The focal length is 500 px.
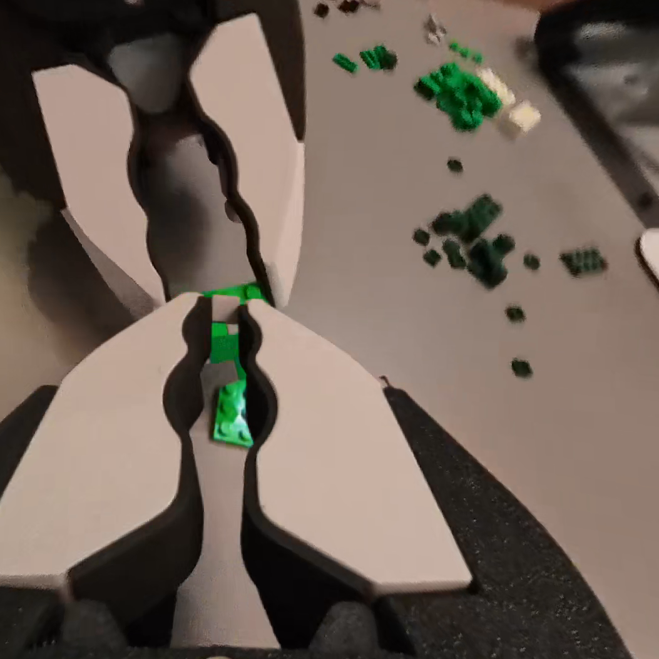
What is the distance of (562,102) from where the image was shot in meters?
0.473

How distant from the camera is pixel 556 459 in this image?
0.838ft

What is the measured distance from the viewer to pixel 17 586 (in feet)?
0.178

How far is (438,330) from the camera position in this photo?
262mm

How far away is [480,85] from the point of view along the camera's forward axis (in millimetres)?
396

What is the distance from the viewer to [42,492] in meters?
0.065

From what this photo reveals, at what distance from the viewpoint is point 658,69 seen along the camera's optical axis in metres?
0.462

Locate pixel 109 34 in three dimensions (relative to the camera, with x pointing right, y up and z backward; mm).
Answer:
(-69, 91, -146)

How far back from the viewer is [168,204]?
221 mm

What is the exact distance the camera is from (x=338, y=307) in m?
0.238
